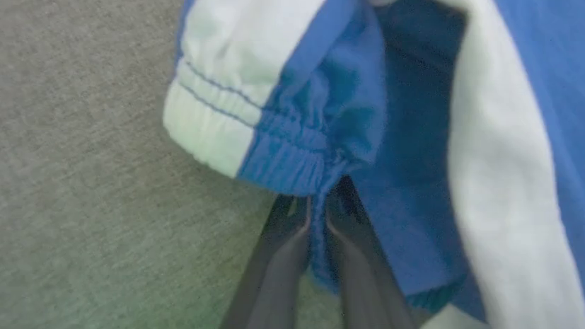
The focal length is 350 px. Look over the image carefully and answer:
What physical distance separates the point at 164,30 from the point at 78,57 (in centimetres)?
2.4

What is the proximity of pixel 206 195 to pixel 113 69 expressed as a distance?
43 millimetres

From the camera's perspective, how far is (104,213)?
8.7cm

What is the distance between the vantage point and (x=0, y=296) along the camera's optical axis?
0.267 feet

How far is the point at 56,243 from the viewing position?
8.5 cm

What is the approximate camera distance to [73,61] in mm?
91

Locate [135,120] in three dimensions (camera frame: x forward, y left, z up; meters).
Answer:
(0.092, 0.042, 0.012)

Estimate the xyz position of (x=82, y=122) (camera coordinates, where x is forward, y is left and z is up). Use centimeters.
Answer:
(8.9, 5.5, 1.1)

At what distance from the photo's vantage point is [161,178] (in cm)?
9.1

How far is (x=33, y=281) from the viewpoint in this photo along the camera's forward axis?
0.272ft

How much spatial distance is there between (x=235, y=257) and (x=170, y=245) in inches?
0.66

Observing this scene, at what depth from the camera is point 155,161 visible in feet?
0.298

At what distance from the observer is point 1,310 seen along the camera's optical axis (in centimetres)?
8.1

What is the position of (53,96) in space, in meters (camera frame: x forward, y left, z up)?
(0.089, 0.062, 0.018)

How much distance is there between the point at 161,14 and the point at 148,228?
6.0cm

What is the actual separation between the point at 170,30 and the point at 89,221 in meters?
0.055

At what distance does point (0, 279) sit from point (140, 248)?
0.106 ft

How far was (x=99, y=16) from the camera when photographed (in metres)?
0.094
